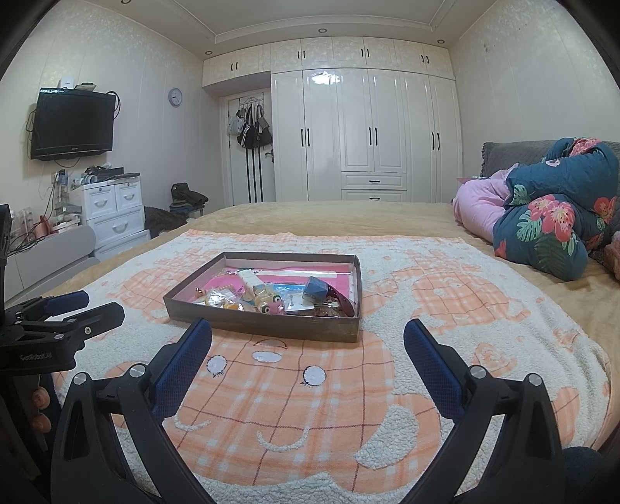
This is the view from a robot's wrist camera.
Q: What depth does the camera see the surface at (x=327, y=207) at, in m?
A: About 1.468 m
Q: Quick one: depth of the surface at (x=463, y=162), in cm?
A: About 237.8 cm
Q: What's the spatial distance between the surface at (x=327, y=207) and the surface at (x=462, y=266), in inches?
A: About 42.2 in
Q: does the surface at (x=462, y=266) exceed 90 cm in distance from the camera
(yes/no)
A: No
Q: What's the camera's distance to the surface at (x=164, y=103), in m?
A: About 1.851 m
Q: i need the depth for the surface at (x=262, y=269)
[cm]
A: About 52.2 cm
